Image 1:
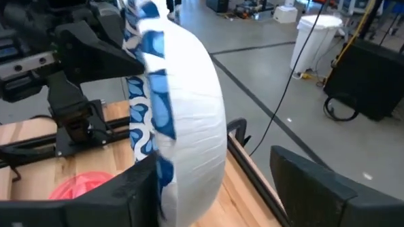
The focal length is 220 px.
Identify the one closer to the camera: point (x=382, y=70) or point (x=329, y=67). Point (x=382, y=70)
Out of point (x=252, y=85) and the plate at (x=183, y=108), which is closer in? The plate at (x=183, y=108)
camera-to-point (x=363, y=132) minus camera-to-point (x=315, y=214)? 73 in
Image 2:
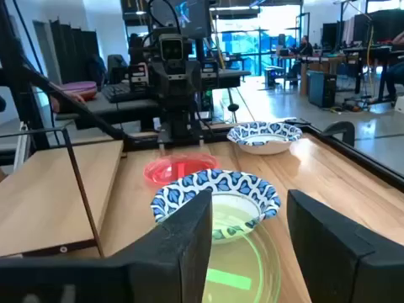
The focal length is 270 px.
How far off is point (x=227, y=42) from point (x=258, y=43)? 24 in
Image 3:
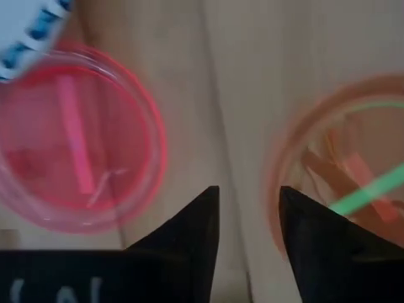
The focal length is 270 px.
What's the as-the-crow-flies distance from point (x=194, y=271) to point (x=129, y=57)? 8 in
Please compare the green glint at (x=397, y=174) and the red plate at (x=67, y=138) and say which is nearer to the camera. The green glint
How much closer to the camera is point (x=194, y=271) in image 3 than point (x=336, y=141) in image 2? 23 in
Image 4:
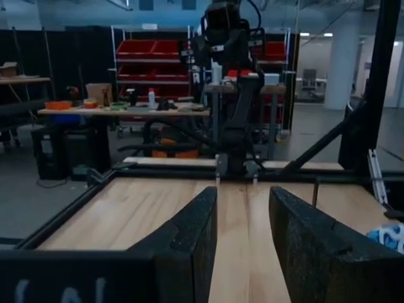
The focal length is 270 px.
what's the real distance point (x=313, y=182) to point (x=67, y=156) 112 in
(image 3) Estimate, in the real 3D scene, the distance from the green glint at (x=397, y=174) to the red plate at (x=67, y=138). 10 in
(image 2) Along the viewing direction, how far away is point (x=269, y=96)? 200 in
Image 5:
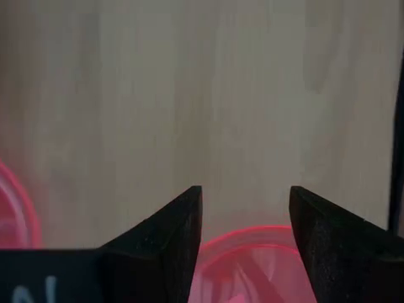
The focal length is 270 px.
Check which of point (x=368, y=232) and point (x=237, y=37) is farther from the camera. Point (x=237, y=37)
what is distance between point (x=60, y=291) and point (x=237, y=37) 8 in
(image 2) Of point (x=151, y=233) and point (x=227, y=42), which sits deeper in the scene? Point (x=227, y=42)
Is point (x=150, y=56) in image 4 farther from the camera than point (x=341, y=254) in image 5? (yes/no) Yes
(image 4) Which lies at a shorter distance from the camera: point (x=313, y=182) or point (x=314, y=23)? Point (x=313, y=182)
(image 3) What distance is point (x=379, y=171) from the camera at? 7 in
